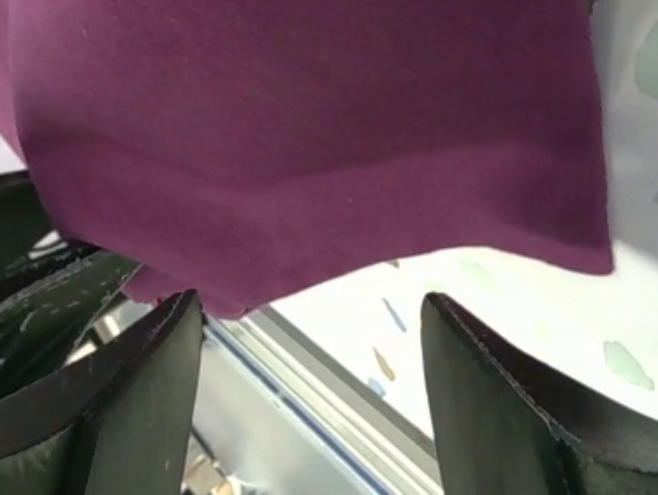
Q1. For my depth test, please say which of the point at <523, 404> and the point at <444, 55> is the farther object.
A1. As for the point at <523, 404> and the point at <444, 55>, the farther away is the point at <444, 55>.

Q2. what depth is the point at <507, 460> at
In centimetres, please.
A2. The distance between the lens and the point at <507, 460> is 8.4 cm.

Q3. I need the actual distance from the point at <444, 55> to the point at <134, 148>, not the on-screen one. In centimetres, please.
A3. The straight-line distance between the point at <444, 55> and the point at <134, 148> is 7.6 cm.

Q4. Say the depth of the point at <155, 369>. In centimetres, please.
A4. In camera coordinates, the point at <155, 369> has a depth of 10.5 cm.

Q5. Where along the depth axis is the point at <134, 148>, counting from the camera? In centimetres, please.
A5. The camera sees the point at <134, 148> at a depth of 16.3 cm.

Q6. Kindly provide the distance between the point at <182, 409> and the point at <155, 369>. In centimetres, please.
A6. The vector from the point at <182, 409> to the point at <155, 369> has a length of 2.4 cm.

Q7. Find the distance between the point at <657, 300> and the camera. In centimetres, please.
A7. Relative to the camera, the point at <657, 300> sits at a depth of 15.1 cm.

